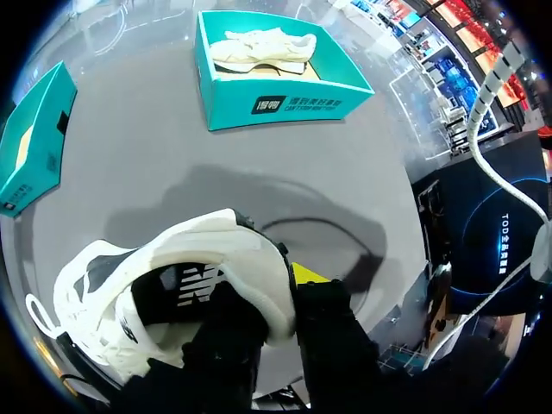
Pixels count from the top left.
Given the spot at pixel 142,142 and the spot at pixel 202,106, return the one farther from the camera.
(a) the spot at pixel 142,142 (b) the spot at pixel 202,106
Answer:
(b) the spot at pixel 202,106
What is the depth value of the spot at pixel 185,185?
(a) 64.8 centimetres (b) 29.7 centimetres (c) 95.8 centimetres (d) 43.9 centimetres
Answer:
(b) 29.7 centimetres
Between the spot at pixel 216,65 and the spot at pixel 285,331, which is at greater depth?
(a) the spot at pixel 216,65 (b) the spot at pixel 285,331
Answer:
(a) the spot at pixel 216,65
